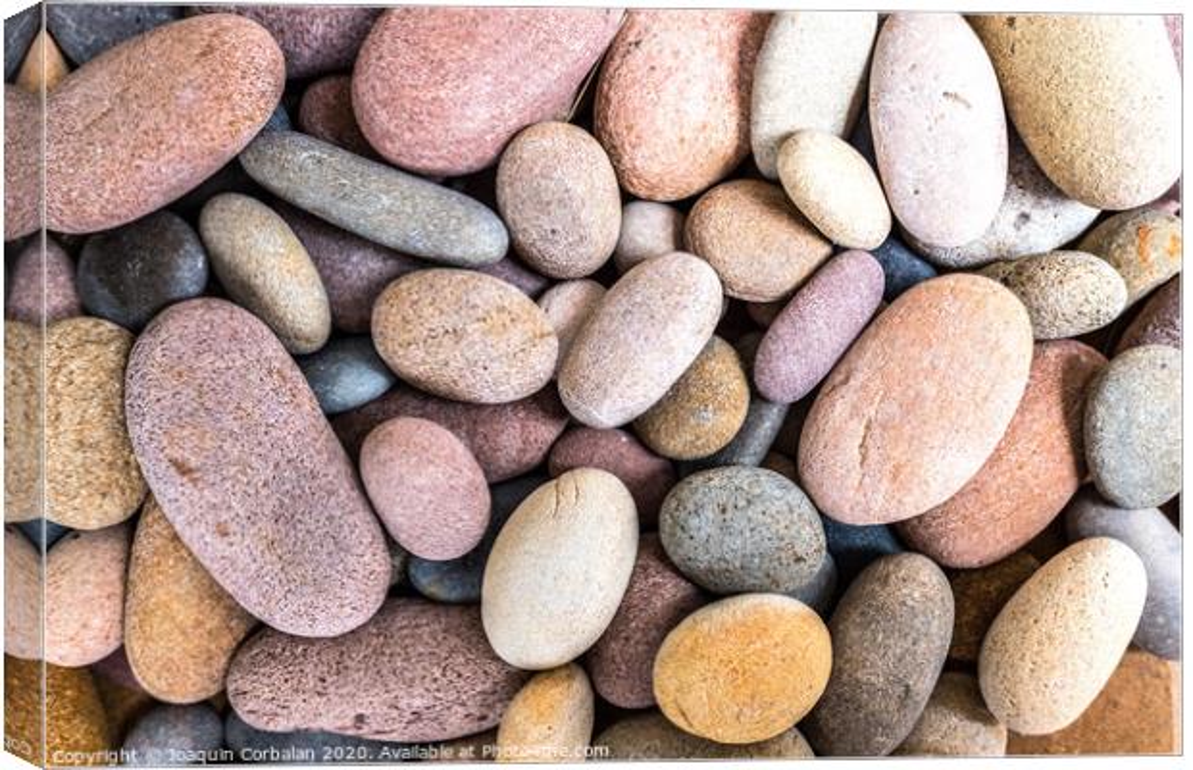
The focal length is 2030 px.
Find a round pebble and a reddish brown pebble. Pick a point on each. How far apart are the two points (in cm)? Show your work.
Round pebble: at (464, 335), depth ≈ 43.8 cm
Reddish brown pebble: at (1018, 468), depth ≈ 45.1 cm
Offset across the image ≈ 12.6 cm
Depth offset = 45.1 - 43.8 = 1.3 cm
Total distance = √(offset across the image² + depth offset²) = √(12.6² + 1.3²) = 12.7 cm
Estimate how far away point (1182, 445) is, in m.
0.46
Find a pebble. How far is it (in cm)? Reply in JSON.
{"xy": [239, 434], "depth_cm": 43.6}
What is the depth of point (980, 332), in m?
0.45
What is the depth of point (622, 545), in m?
0.44
